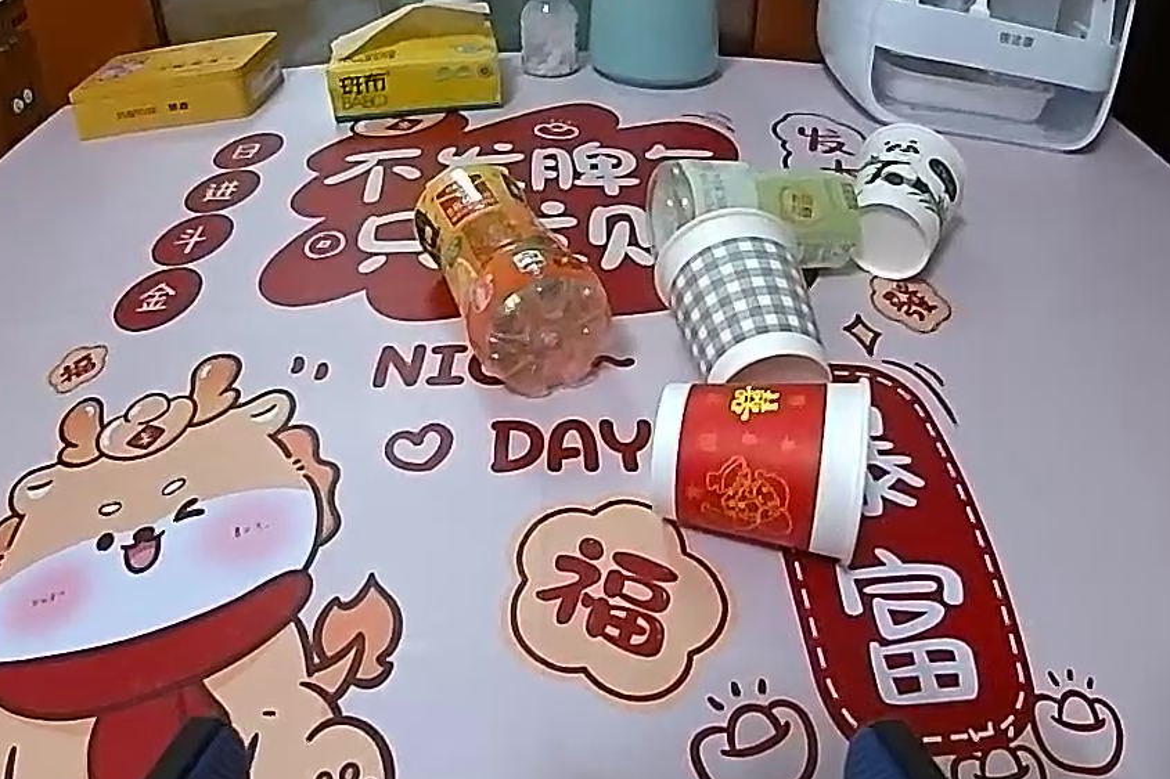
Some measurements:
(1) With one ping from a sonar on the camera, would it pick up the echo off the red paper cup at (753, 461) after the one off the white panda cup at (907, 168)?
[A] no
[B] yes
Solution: A
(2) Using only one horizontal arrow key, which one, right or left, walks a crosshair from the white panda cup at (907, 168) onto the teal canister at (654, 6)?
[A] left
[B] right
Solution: A
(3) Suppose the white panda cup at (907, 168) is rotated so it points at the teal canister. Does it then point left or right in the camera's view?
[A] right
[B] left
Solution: B
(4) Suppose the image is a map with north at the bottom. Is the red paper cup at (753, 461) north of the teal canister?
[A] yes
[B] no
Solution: A
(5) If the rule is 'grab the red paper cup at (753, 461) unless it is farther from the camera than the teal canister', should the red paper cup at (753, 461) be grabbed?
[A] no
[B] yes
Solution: B
